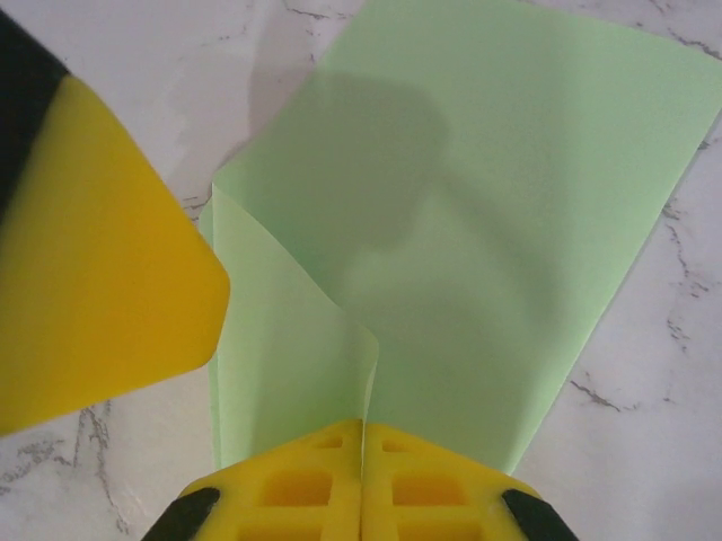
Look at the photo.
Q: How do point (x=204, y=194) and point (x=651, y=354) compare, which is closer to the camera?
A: point (x=651, y=354)
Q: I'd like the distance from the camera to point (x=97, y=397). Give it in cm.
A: around 4.8cm
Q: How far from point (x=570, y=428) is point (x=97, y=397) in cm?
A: around 8.6cm
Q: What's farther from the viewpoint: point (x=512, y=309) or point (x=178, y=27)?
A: point (x=178, y=27)
